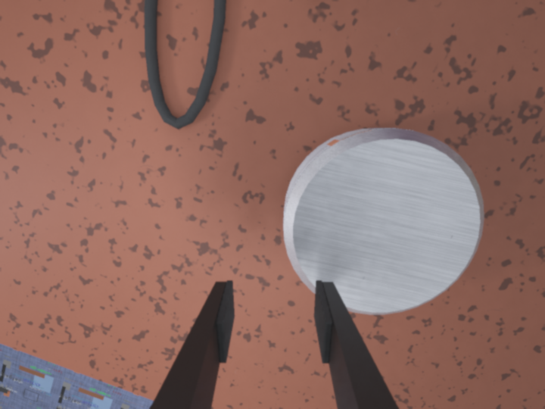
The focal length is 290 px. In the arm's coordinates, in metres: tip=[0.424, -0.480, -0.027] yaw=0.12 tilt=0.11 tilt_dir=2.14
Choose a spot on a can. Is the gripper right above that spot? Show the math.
Can: at (383, 218)
Spot straight below the gripper: (278, 245)
Offset right in the image ≈ 0.045 m
Offset up in the image ≈ 0.028 m
Image right, in the arm's axes = (cos(yaw), sin(yaw)) = (cos(0.12), sin(0.12)) = (0.993, 0.120)
Image up, in the arm's axes = (-sin(yaw), cos(yaw)) = (-0.120, 0.993)
Move = offset right × image right + offset up × image up = 0.045 × (0.993, 0.120) + 0.028 × (-0.120, 0.993) = (0.041, 0.033) m
New position = tip + move = (0.424, -0.480) + (0.041, 0.033) = (0.465, -0.447) m
Length of the move = √(0.041² + 0.033²) = 0.053 m
Lined up (within 0.02 m)? 0.053 ≥ 0.02, so no
